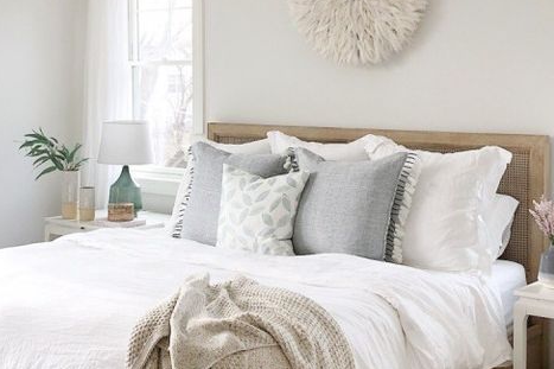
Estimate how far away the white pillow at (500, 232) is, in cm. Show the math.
Edge pixels: (508, 195), (491, 262)
Actual size ≈ 28.4 cm
Size in pixels = √((508 − 491)² + (262 − 195)²) = 69 px
Focal length ≈ 960 px
Depth = focal length × actual size ÷ size in pixels = 960 × 28.4 ÷ 69 = 395.1 cm
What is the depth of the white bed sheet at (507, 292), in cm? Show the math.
Edge pixels: (492, 266), (512, 324)
Actual size ≈ 24.0 cm
Size in pixels = √((512 − 492)² + (324 − 266)²) = 61 px
Depth = focal length × actual size ÷ size in pixels = 960 × 24.0 ÷ 61 = 377.7 cm
